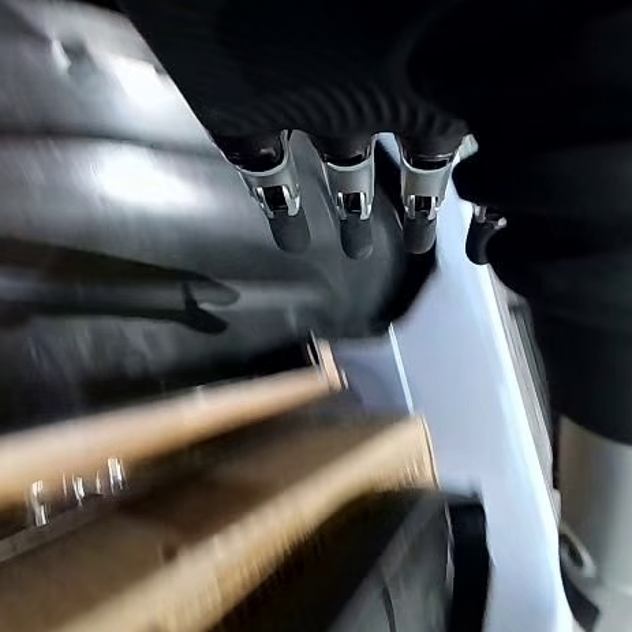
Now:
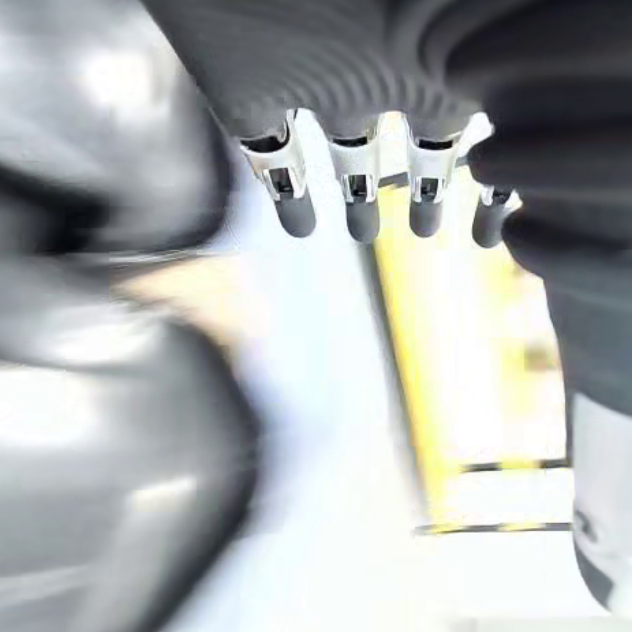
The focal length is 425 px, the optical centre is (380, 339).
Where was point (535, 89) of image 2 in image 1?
on the gripper
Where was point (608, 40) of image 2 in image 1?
on the gripper
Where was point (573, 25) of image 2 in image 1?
on the gripper
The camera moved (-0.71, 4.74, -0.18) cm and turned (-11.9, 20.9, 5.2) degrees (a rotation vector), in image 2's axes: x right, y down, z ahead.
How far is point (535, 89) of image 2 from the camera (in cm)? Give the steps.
Same point in image 1: it moves with the camera, so can't triangulate
Depth ≈ 5.2 cm
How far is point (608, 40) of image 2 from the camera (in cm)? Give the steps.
Same point in image 1: it moves with the camera, so can't triangulate
Depth ≈ 4.3 cm
